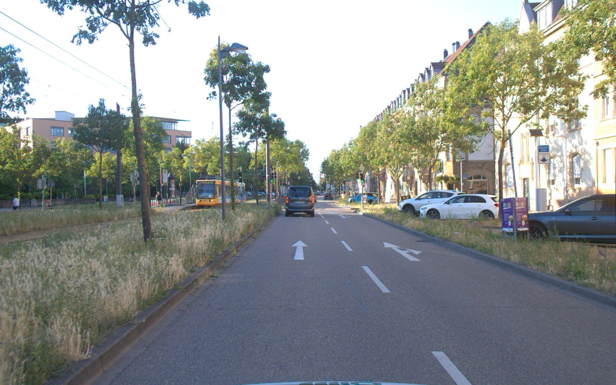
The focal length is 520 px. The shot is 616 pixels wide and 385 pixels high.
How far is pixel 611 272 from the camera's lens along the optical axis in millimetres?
8321

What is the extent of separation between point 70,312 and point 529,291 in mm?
6539

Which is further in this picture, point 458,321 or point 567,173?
point 567,173

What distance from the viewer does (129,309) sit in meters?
5.59

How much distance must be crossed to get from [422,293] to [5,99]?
22.3 metres

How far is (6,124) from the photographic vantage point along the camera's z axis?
2415 cm

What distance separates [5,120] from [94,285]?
73.2 ft

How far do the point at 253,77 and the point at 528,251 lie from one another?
48.8 ft

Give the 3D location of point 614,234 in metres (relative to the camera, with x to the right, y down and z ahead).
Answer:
(7.89, 1.13, 13.56)

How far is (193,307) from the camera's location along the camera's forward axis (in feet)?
22.6

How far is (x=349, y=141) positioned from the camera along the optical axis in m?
74.6

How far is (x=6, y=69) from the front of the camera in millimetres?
23811

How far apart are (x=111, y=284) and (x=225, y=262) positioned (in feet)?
15.8

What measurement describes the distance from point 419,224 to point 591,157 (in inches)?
647

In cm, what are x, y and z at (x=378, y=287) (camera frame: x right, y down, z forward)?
(104, 150, 829)

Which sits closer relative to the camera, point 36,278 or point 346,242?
point 36,278

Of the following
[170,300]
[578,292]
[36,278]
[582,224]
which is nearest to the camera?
[36,278]

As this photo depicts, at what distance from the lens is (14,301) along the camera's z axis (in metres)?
4.91

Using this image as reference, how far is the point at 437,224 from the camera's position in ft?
62.1

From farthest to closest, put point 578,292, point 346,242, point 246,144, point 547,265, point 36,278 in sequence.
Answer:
point 246,144
point 346,242
point 547,265
point 578,292
point 36,278

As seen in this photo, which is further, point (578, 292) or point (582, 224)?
point (582, 224)

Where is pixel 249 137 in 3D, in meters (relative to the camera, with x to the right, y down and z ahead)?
(-4.61, -3.62, 37.77)

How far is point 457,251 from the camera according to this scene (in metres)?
13.9
